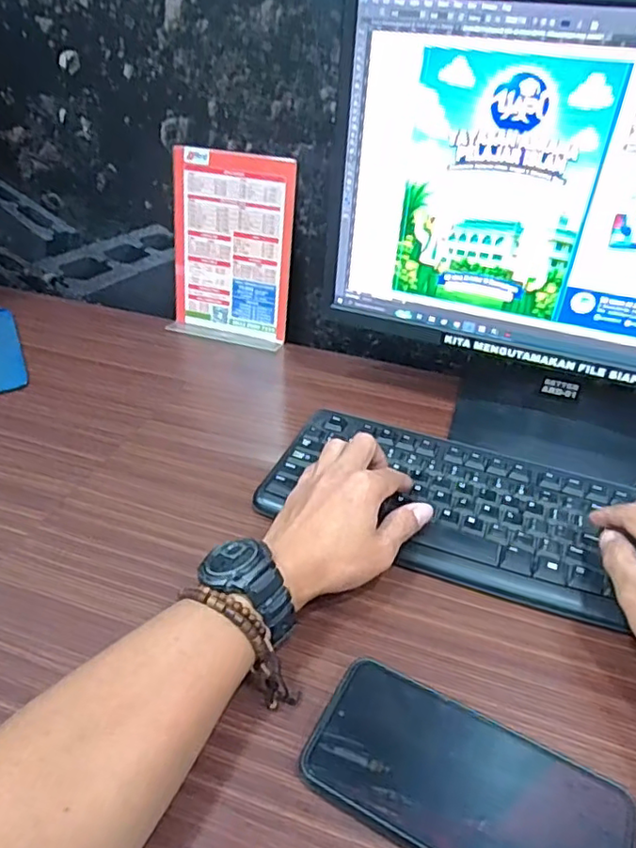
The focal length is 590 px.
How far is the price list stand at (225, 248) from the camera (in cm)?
70.4
